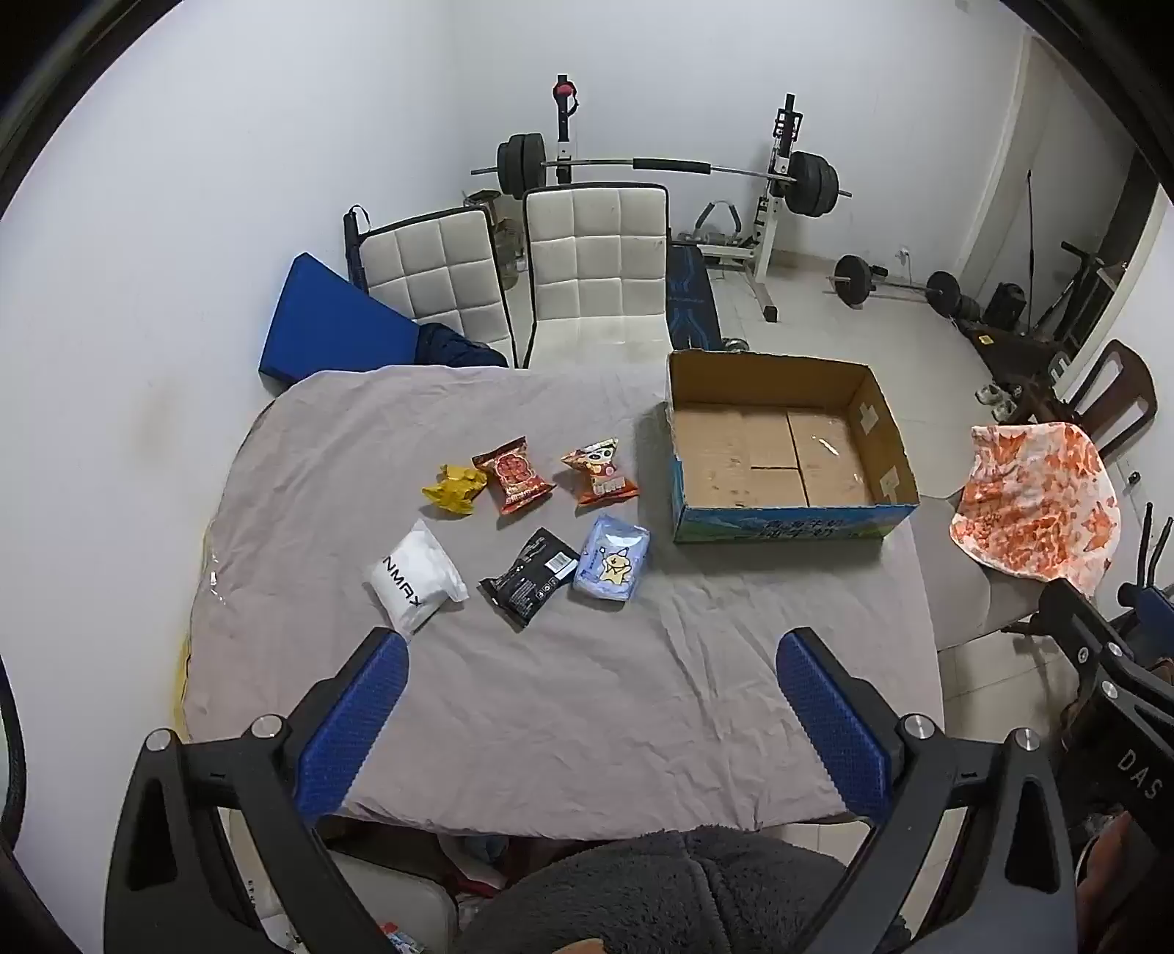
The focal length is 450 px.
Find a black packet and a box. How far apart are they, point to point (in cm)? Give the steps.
Black packet: at (544, 564), depth ≈ 56.3 cm
Box: at (784, 448), depth ≈ 65.1 cm
Difference across the image ≈ 39.4 cm
Depth difference = 65.1 - 56.3 = 8.8 cm
Distance = sqrt(difference across the image^2 + depth difference^2) = sqrt(39.4^2 + 8.8^2) = 40.4 cm
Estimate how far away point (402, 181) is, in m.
1.147
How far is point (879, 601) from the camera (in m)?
0.522
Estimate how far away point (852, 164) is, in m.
1.573
